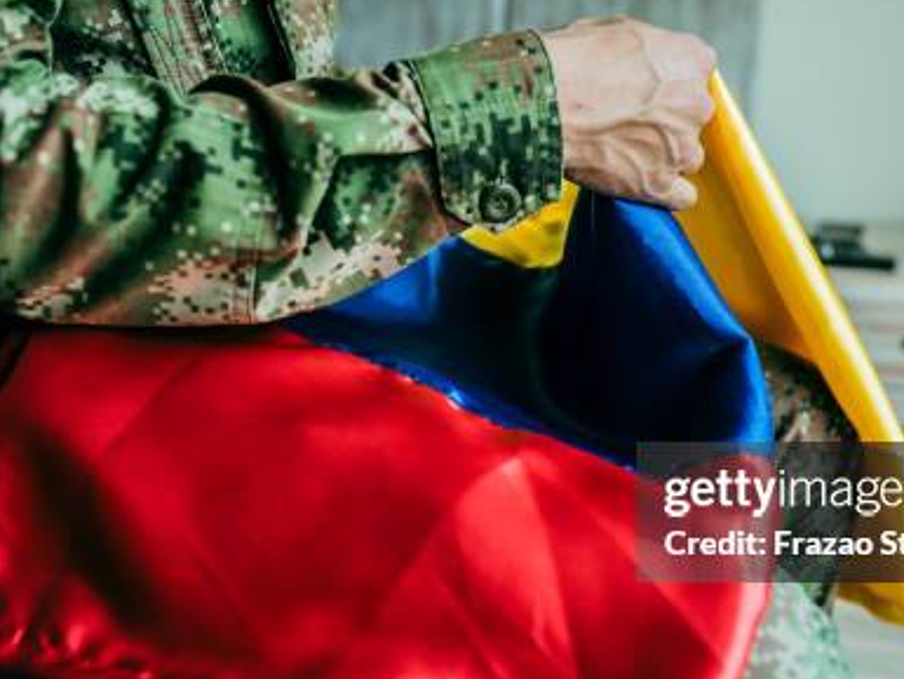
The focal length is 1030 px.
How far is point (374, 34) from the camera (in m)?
1.740
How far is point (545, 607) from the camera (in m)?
0.532
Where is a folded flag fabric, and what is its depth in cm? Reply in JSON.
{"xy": [383, 527], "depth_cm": 54.7}
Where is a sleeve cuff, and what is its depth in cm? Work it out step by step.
Pixel: (494, 128)
Endpoints: (482, 41), (506, 226)
Span in the image = √((506 - 482)² + (226 - 41)²) = 187 px
True span ≈ 10.5 cm
Depth = focal length · true span / span in the image = 1030 · 10.5 / 187 = 57.8 cm
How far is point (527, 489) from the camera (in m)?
0.554
